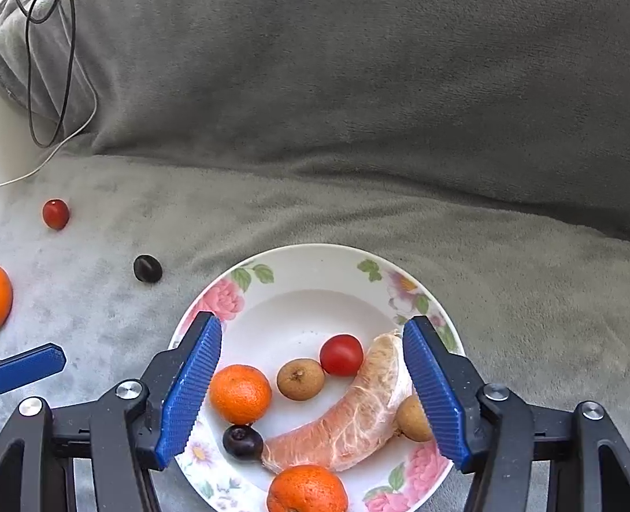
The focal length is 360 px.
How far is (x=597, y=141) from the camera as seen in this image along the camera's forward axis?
0.149m

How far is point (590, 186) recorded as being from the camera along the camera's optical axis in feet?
0.595

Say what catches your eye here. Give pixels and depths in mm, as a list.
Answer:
- dark grape [241,441]: 181 mm
- big grey cushion [395,67]: 171 mm
- flowered plate [307,270]: 217 mm
- pomelo wedge [348,428]: 175 mm
- cherry tomato [340,355]: 194 mm

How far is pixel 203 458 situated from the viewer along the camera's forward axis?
7.21 inches

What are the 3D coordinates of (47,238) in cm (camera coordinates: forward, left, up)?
(31.6, 29.9, 1.3)

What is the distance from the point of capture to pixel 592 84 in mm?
122

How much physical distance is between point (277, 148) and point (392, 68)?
0.137 meters

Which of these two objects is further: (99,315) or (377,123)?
(99,315)

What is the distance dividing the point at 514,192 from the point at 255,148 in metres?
0.214

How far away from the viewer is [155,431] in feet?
0.215

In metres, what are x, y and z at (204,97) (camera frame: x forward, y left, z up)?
(0.244, 0.085, 0.121)

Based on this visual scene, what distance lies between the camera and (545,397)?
0.573ft

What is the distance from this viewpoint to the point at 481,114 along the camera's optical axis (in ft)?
0.578

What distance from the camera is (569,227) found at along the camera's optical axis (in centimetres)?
21.2

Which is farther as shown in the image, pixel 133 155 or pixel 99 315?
pixel 133 155

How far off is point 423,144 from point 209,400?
21.7cm

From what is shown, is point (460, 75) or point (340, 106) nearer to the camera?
point (460, 75)

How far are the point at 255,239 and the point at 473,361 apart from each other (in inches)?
6.72
